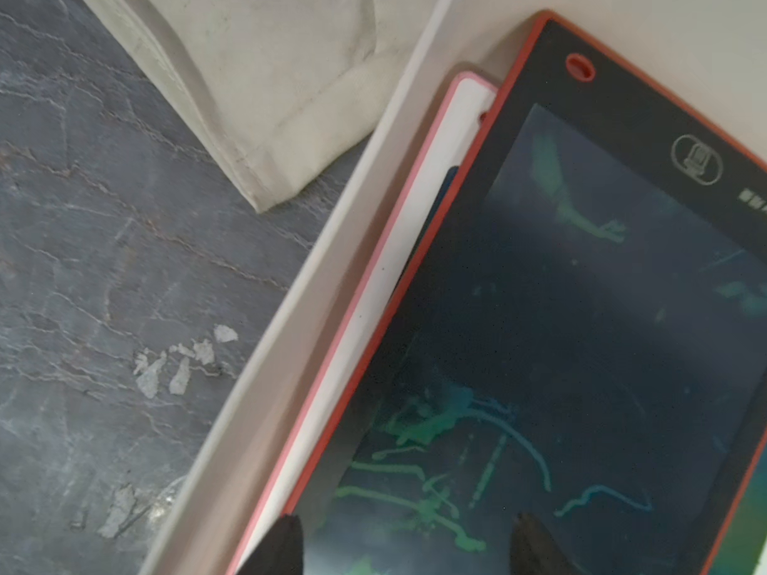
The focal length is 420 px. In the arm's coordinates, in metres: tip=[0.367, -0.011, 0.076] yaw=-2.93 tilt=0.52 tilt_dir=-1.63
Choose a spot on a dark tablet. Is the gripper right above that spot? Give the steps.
Dark tablet: pixel (568, 384)
Going straight down, the gripper lands at: (376, 473)
Gap right in the picture ≈ 0.066 m
Gap up in the picture ≈ 0.026 m
Picture right, in the arm's axes = (cos(yaw), sin(yaw)) = (cos(-2.93), sin(-2.93)) = (-0.978, -0.210)
Picture up, in the arm's axes = (-sin(yaw), cos(yaw)) = (0.210, -0.978)
Move = gap right × picture right + gap up × picture up = 0.066 × (-0.978, -0.210) + 0.026 × (0.210, -0.978) = (-0.059, -0.039) m
New position = tip + move = (0.367, -0.011) + (-0.059, -0.039) = (0.308, -0.050) m
Distance to move = √((-0.059)² + (-0.039)²) = 0.071 m
Lined up (within 0.02 m)? 0.071 ≥ 0.02, so no
